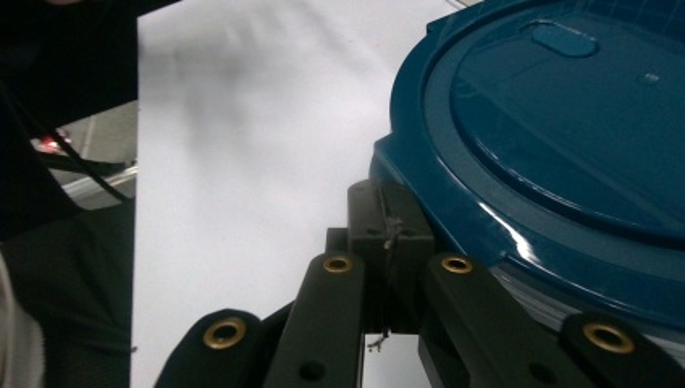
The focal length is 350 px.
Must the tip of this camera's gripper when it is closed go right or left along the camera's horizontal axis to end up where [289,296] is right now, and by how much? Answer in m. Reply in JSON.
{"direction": "left", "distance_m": 0.032}

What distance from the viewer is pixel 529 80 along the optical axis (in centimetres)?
9.7

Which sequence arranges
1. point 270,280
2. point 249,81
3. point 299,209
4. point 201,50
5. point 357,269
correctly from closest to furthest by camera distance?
1. point 357,269
2. point 270,280
3. point 299,209
4. point 249,81
5. point 201,50

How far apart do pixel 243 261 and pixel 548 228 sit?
138 millimetres

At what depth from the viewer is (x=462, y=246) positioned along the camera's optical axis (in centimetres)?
7.5

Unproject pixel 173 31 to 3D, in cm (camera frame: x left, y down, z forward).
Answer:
(17.7, -17.1, 36.8)

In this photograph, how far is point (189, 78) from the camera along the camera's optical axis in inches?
11.78

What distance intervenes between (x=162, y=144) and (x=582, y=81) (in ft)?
0.80

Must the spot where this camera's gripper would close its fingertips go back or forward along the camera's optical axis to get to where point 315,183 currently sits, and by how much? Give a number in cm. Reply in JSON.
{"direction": "forward", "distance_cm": 8.3}

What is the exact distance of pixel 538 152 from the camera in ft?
0.27

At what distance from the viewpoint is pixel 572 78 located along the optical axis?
0.308 feet

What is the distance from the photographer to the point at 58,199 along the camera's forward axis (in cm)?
37.0

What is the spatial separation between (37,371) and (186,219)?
0.413 ft

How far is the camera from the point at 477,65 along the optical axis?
4.21 inches

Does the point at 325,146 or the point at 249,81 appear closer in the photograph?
the point at 325,146

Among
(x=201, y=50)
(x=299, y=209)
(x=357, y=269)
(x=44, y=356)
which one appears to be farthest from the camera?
(x=201, y=50)

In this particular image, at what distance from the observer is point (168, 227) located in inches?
7.71

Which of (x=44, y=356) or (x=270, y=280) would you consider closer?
(x=270, y=280)

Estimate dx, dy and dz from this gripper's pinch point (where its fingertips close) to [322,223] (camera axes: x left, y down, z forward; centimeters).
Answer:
(1.9, 0.9, 6.4)

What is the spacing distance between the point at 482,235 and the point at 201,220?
161 mm

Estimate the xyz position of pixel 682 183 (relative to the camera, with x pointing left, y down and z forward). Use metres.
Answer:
(-0.069, -0.002, 0.071)

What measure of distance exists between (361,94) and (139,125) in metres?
0.17

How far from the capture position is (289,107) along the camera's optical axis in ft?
0.80

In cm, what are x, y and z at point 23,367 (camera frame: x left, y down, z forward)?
(18.0, 9.9, 19.8)

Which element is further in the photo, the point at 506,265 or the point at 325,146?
the point at 325,146

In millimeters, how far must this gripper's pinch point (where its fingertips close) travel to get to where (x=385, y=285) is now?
37

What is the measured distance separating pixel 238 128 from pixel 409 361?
181 mm
